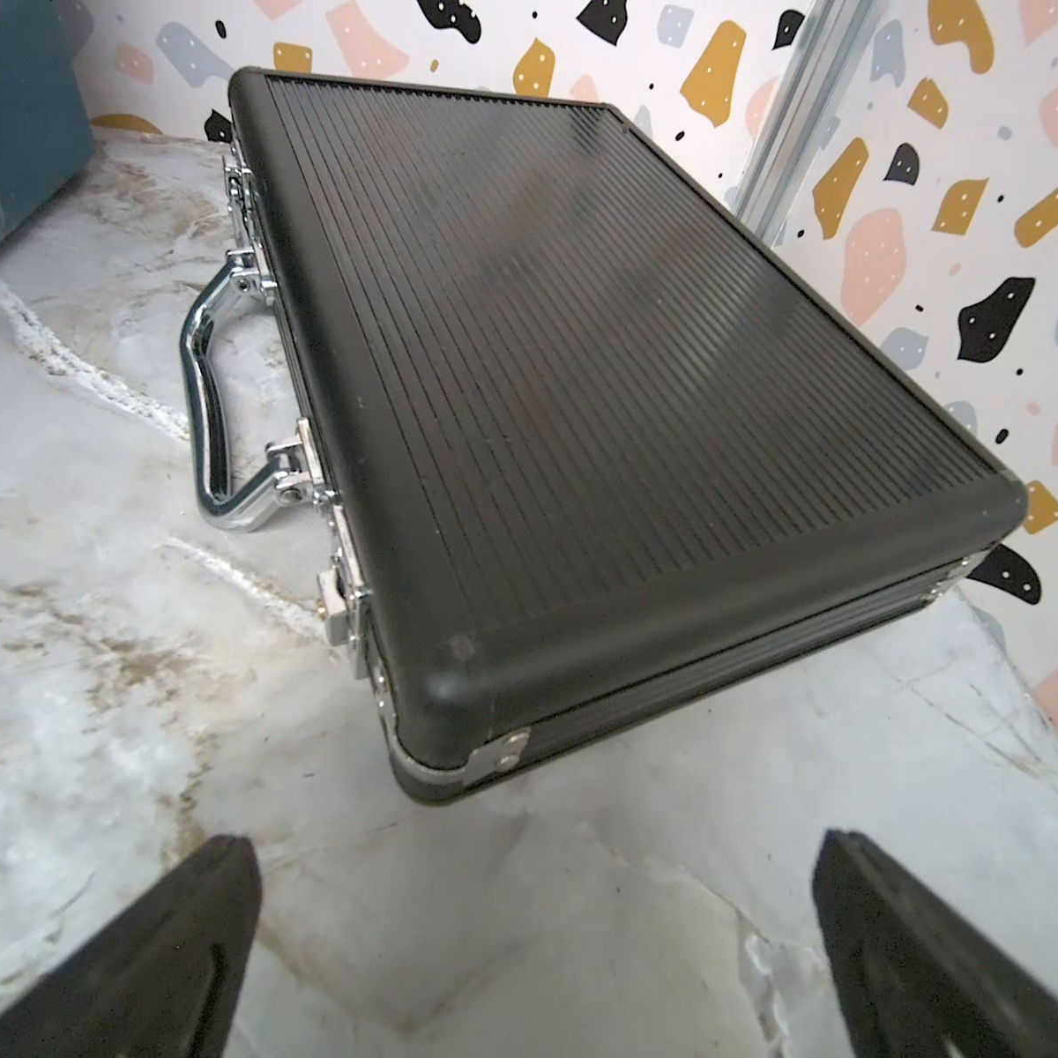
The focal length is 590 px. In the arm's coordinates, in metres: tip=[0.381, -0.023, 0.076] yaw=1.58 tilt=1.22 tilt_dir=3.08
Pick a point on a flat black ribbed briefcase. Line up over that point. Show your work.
Flat black ribbed briefcase: at (586, 367)
Going straight down, the gripper lands at: (494, 944)
Gap right in the image ≈ 0.011 m
Gap up in the image ≈ 0.125 m
Image right, in the arm's axes = (cos(yaw), sin(yaw)) = (cos(1.58), sin(1.58)) = (-0.009, 1.000)
Image up, in the arm's axes = (-sin(yaw), cos(yaw)) = (-1.000, -0.009)
Move = gap right × image right + gap up × image up = 0.011 × (-0.009, 1.000) + 0.125 × (-1.000, -0.009) = (-0.125, 0.010) m
Target = tip + move = (0.381, -0.023) + (-0.125, 0.010) = (0.256, -0.013) m
Distance to move = √((-0.125)² + 0.010²) = 0.125 m
Lined up before the move (within 0.02 m)? 0.125 ≥ 0.02, so no
